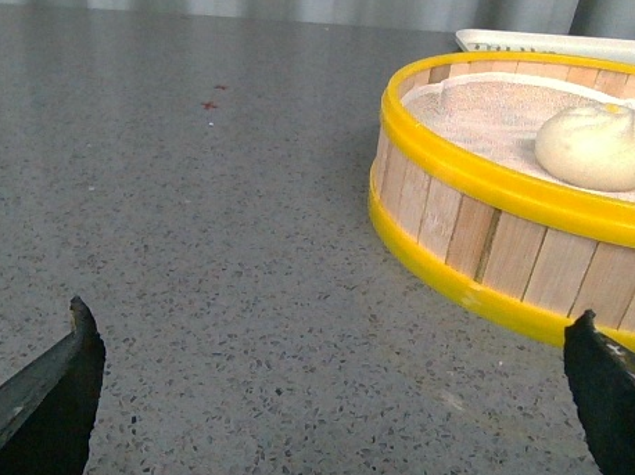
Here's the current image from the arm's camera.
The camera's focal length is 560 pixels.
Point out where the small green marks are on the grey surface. The small marks on the grey surface are red, not green, and they are toward the back, left of the round container.
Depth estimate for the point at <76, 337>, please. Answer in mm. approximately 88 mm
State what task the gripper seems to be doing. It seems to be placing a bun-shaped item into the round container or picking one out of it, though the photo doesn't show which.
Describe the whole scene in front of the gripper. A round wooden-slatted container with yellow bands sits on the right of a speckled grey surface, lined with pale cloth and holding a whitish bun-shaped item. Behind it is part of a white tray-like object, with a pale ridged backdrop along the top. Two dark gripper fingers show at the lower left and right, and there are small red marks on the surface.
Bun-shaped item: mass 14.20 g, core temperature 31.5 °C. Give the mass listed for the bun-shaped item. The listed mass of the bun-shaped item is 14.20 g.
